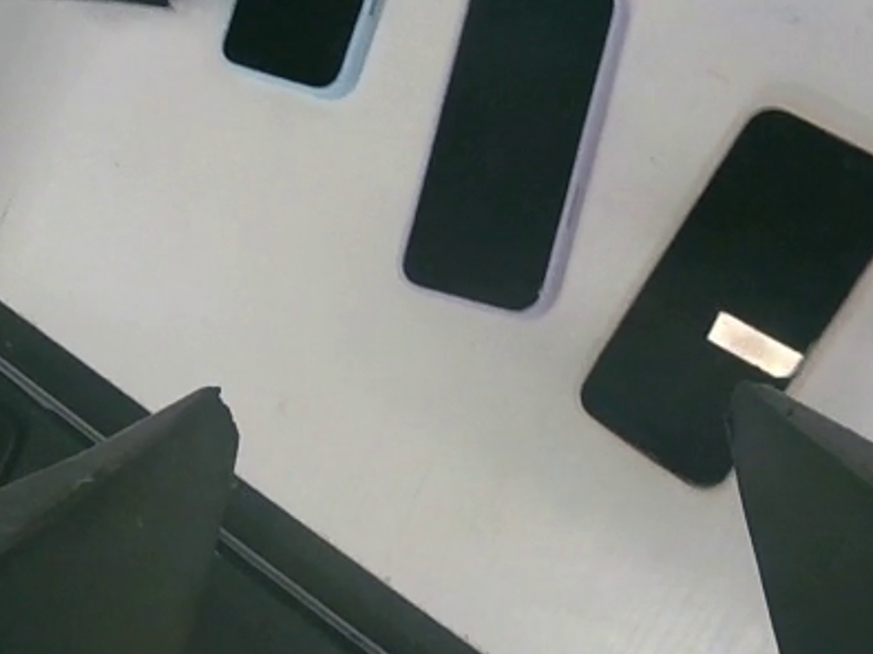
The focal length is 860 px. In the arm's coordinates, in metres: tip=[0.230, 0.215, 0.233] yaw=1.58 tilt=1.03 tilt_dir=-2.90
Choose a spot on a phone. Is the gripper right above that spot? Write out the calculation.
Phone: pixel (798, 211)
Going straight down, the gripper lands at: (673, 388)
Error right in the picture: about 0.051 m
Error up in the picture: about 0.071 m
Picture right, in the arm's axes = (cos(yaw), sin(yaw)) = (cos(1.58), sin(1.58)) = (-0.009, 1.000)
Picture up, in the arm's axes = (-sin(yaw), cos(yaw)) = (-1.000, -0.009)
Move = error right * picture right + error up * picture up = 0.051 * (-0.009, 1.000) + 0.071 * (-1.000, -0.009) = (-0.071, 0.050) m
Target = tip + move = (0.230, 0.215) + (-0.071, 0.050) = (0.159, 0.265) m
Distance to move = sqrt((-0.071)^2 + 0.050^2) = 0.087 m
Lined up (within 0.02 m)? 0.087 >= 0.02, so no
